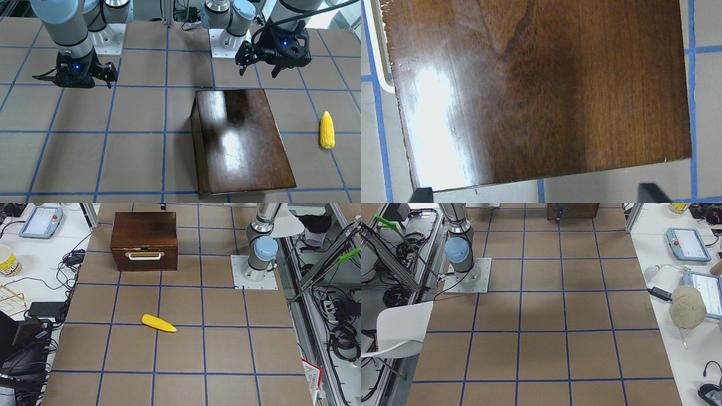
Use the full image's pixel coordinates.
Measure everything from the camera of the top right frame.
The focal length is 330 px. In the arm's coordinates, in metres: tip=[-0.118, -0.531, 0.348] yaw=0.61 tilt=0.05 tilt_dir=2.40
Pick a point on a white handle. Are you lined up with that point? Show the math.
White handle: pixel (372, 21)
Spot straight below the gripper: (524, 125)
Offset right in the picture ≈ -0.157 m
Offset up in the picture ≈ 0.102 m
Picture right, in the arm's axes = (cos(yaw), sin(yaw)) = (cos(0.61), sin(0.61)) = (0.820, 0.573)
Picture up, in the arm's axes = (-sin(yaw), cos(yaw)) = (-0.573, 0.820)
Move = offset right × picture right + offset up × picture up = -0.157 × (0.820, 0.573) + 0.102 × (-0.573, 0.820) = (-0.187, -0.006) m
Target = tip + move = (-0.118, -0.531) + (-0.187, -0.006) = (-0.305, -0.537) m
Distance to move = √((-0.187)² + (-0.006)²) = 0.187 m
Lined up (within 0.02 m)? 0.187 ≥ 0.02, so no
